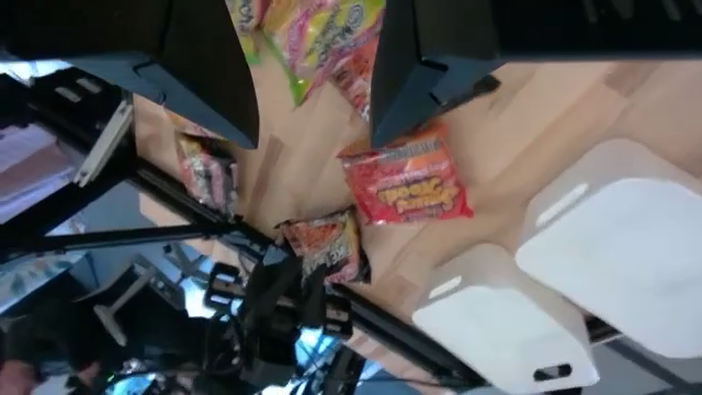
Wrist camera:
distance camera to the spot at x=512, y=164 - 0.380 m
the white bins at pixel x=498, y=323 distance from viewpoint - 0.525 m
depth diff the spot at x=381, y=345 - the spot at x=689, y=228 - 0.375 m
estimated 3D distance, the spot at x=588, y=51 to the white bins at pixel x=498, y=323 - 0.568 m
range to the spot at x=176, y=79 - 0.064 m
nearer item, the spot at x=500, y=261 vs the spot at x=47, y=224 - the spot at x=500, y=261
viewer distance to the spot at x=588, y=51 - 0.035 m
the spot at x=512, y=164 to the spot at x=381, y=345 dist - 0.488 m
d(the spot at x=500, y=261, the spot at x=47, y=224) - 0.638 m
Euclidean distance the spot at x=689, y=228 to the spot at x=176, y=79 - 0.459 m
